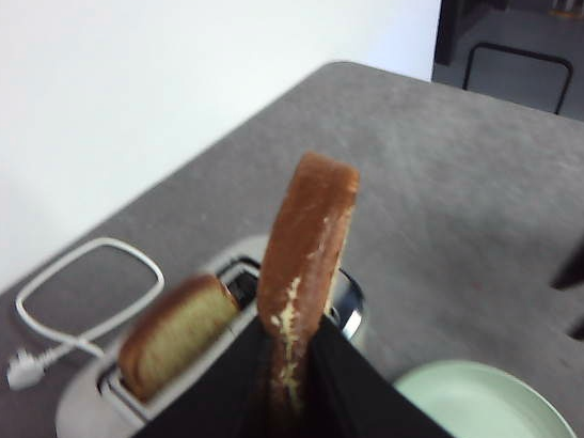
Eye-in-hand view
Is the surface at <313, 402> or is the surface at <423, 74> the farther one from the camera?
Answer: The surface at <423, 74>.
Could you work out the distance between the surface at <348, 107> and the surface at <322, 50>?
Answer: 19.8cm.
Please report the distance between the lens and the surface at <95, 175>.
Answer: 74.1cm.
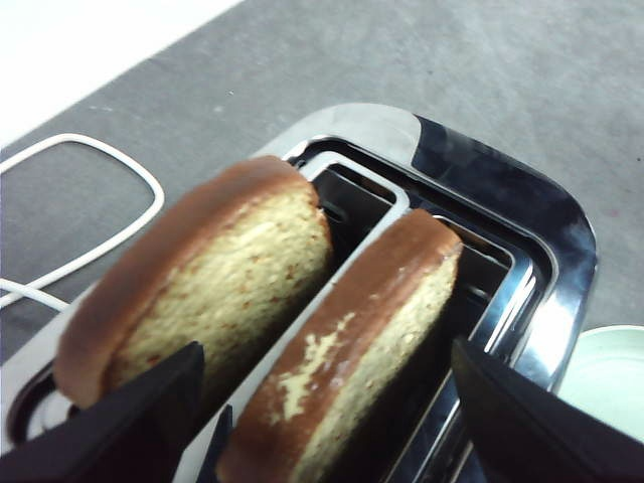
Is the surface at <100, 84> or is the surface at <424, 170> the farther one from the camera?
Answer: The surface at <100, 84>.
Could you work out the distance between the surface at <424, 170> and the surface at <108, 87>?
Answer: 46.1cm.
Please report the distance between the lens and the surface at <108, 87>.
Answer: 52.7cm.
